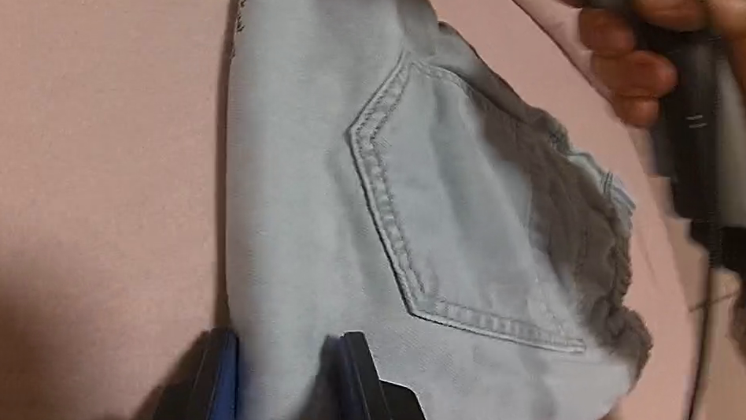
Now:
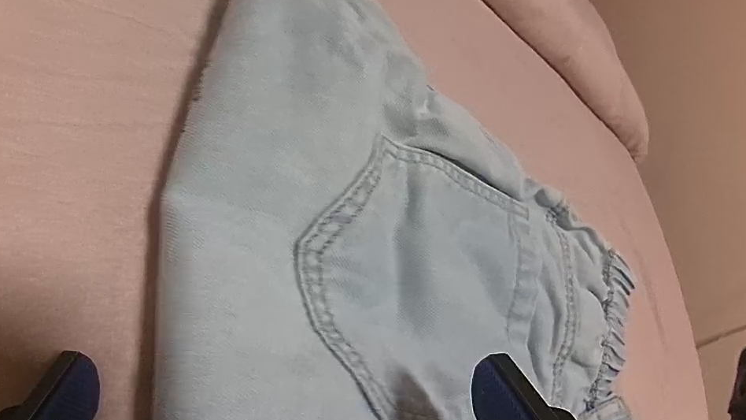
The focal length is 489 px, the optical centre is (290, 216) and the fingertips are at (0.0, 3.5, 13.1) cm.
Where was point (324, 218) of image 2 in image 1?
[368, 109]
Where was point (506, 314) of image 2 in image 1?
[525, 222]
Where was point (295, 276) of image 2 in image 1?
[352, 160]
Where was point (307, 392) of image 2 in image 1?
[367, 269]
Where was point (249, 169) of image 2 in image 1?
[300, 83]
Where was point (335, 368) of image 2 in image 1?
[388, 247]
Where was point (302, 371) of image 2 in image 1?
[362, 249]
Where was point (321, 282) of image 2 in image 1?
[380, 163]
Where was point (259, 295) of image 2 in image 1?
[320, 183]
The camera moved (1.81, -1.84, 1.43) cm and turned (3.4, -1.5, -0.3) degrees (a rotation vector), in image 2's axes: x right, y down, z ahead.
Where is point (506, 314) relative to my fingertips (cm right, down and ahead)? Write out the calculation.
Match in image 1: (525, 222)
Lens distortion: too large to triangulate
Estimated depth ≈ 16.6 cm
Right of the camera ≈ 8.0 cm
Down from the camera ≈ 3.6 cm
From the fingertips = (right, down, depth) − fingertips = (8.0, 3.6, 16.6) − (0.0, 3.5, 13.1) = (8.0, 0.1, 3.5) cm
Between the fingers? no
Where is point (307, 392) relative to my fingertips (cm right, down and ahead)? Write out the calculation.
Match in image 1: (367, 269)
Lens distortion: small
Corrected for the turn = (367, 269) rotated by (-3.4, 1.5, 0.3) degrees = (381, 299)
Parallax in y = 299 − 392 = -93 px
Pixels from centre = 299 − 216 = 83 px
Depth = (focal length × move down − pixels from centre × move ahead) / parallax = (489 × (-1.84) − 83 × 1.43) / (-93) = (-899.76 − 118.69) / (-93) = -1018.45 / (-93) = 11.0 cm
Right of the camera = (x − centre x) × depth / focal length = (307 − 290) × 11.0 / 489 = 0.4 cm
Down from the camera = (y − centre y) × depth / focal length = (392 − 216) × 11.0 / 489 = 4.0 cm
From the fingertips = (right, down, depth) − fingertips = (0.4, 4.0, 11.0) − (0.0, 3.5, 13.1) = (0.4, 0.5, -2.1) cm
Between the fingers? yes
